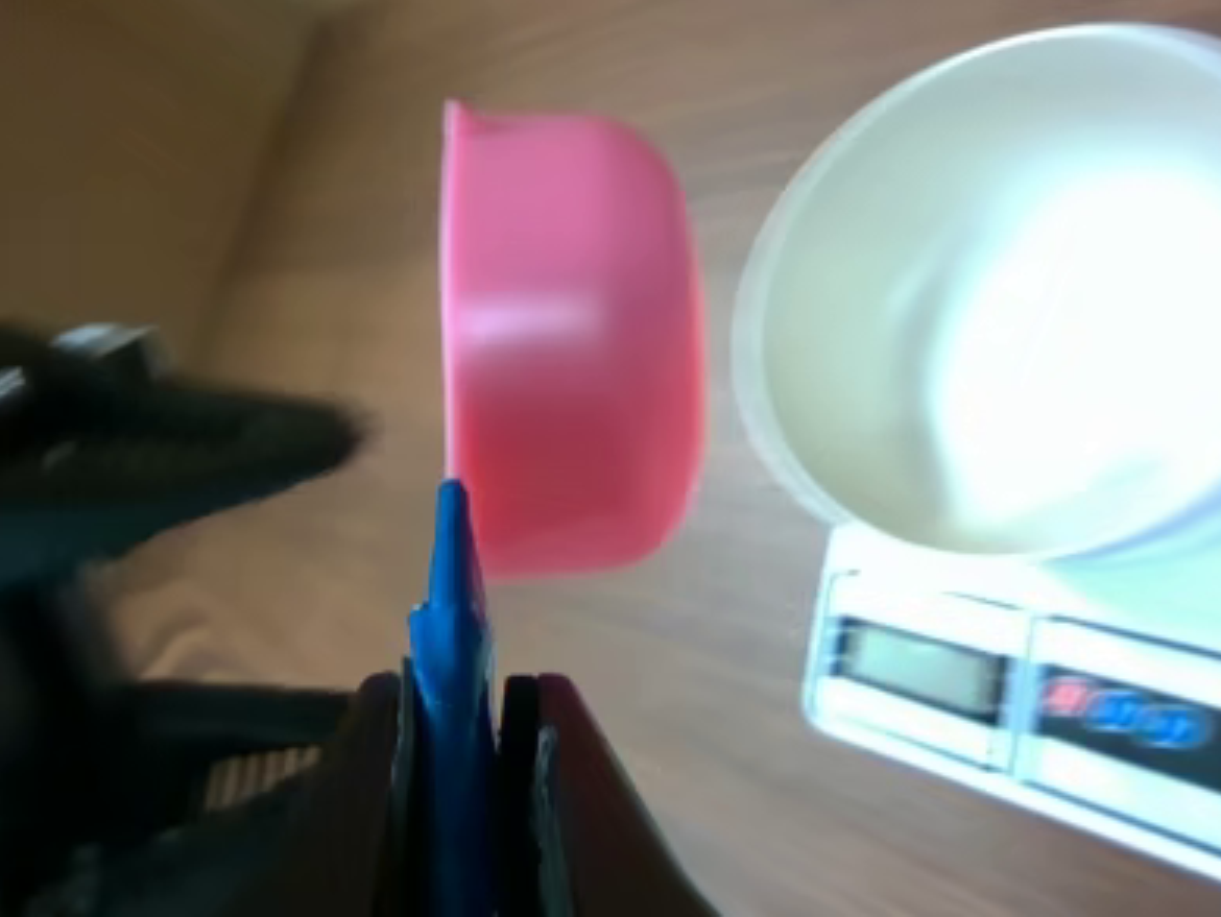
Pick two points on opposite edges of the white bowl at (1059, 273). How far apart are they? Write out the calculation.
Physical size ≈ 16.0 cm
Edge pixels: (1051, 32), (1051, 552)
Size in pixels = 552 - 32 = 520 px
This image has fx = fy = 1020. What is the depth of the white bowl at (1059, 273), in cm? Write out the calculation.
Distance from the camera = focal length × physical size / size in pixels = 1020 × 16.0 / 520 = 31.4 cm
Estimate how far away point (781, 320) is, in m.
0.365
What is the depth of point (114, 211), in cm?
90.8
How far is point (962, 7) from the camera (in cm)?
45.8
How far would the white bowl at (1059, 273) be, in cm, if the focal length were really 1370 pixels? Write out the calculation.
Distance from the camera = focal length × physical size / size in pixels = 1370 × 16.0 / 520 = 42.2 cm
